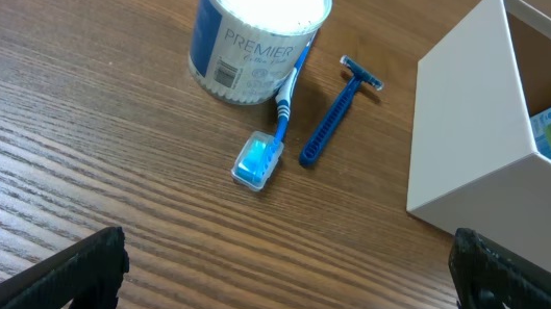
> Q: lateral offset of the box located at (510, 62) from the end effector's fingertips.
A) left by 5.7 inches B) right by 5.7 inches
B
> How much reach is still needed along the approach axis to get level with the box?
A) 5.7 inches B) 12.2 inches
A
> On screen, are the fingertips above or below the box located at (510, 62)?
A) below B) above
A
